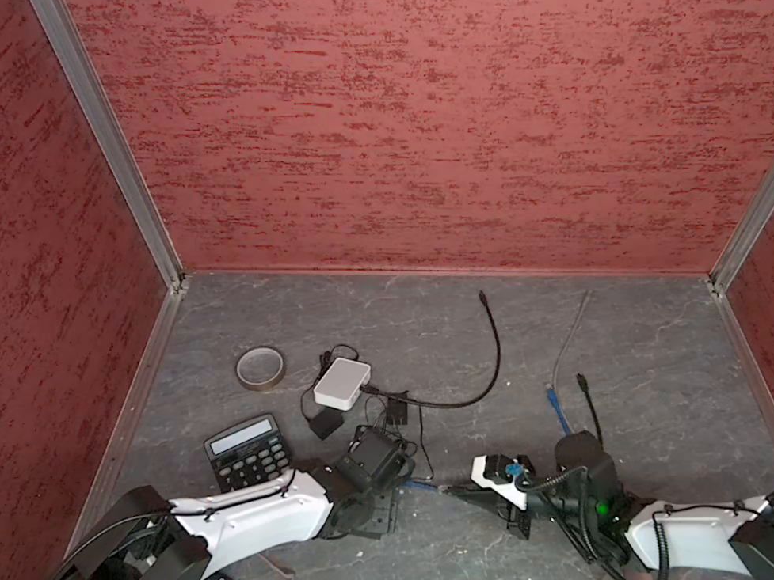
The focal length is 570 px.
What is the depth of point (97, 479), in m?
0.986
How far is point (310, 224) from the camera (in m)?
1.174
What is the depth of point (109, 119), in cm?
98.2
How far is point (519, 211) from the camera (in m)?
1.140
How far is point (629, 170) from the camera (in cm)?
106.9
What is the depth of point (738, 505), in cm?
53.5
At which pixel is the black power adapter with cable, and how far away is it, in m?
(325, 424), 0.990 m
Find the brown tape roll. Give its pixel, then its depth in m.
(259, 367), 1.084 m
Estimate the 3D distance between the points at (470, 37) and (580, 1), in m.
0.165
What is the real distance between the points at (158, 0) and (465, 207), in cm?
60.5
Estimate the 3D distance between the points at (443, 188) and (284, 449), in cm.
56.4
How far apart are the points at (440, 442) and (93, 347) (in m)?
0.616
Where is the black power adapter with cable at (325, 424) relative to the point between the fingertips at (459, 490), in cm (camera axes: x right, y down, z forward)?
-22.1, -7.1, 15.5
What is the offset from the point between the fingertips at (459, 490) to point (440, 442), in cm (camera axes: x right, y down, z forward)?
-2.2, -4.1, 14.7
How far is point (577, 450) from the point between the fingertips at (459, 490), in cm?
20.4
